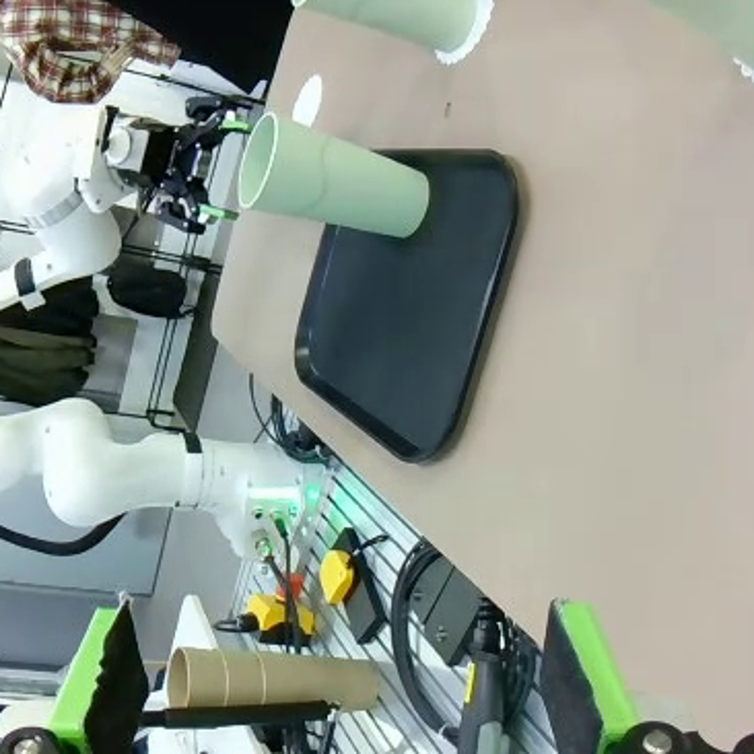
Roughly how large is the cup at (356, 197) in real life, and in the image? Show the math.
Physical size ~ 17.1 cm
Opposite edges: (245, 154), (419, 222)
Size in the image = sqrt((419 - 245)**2 + (222 - 154)**2) = 187 px
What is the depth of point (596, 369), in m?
0.450
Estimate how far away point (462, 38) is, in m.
0.628
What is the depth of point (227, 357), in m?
4.015
